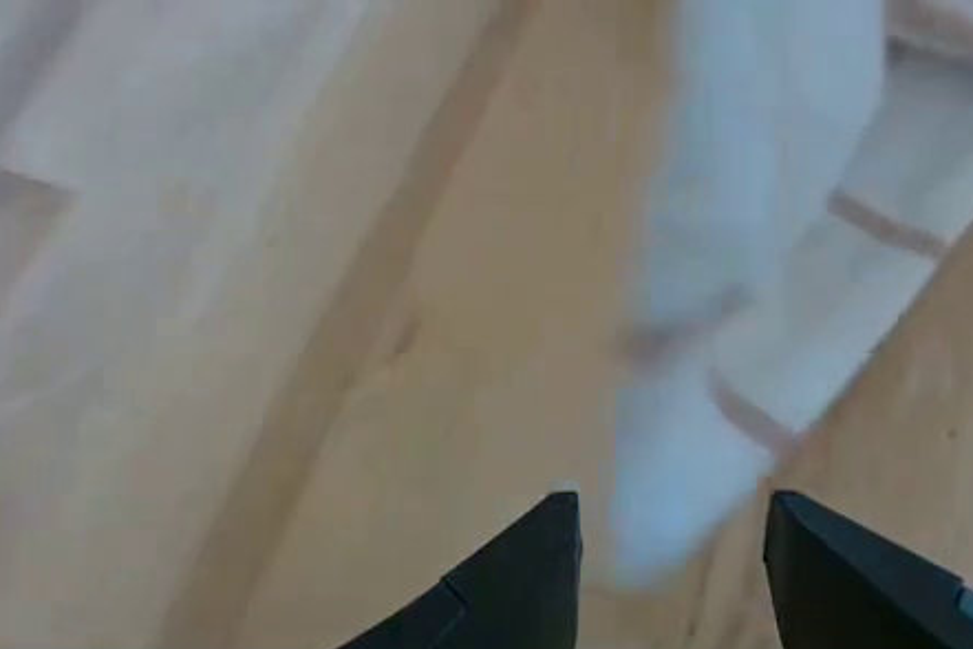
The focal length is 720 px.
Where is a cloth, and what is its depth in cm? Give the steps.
Location: (861, 111)
Opposite edges: (678, 85), (911, 297)
Size in pixels = √((911 - 678)² + (297 - 85)²) = 315 px
Physical size ≈ 8.0 cm
Depth = focal length × physical size / size in pixels = 720 × 8.0 / 315 = 18.3 cm
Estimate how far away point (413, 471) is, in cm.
15.6
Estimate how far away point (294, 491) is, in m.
0.154
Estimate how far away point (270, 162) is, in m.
0.178
